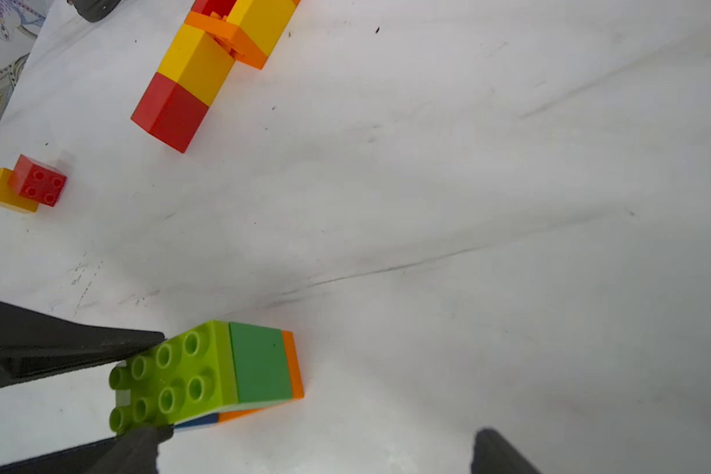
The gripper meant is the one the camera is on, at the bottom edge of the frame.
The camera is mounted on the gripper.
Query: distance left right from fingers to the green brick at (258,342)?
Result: 0.025 metres left.
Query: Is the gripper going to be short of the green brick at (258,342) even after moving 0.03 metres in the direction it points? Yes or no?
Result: Yes.
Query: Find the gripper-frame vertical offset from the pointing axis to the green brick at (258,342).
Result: 0.024 metres down.
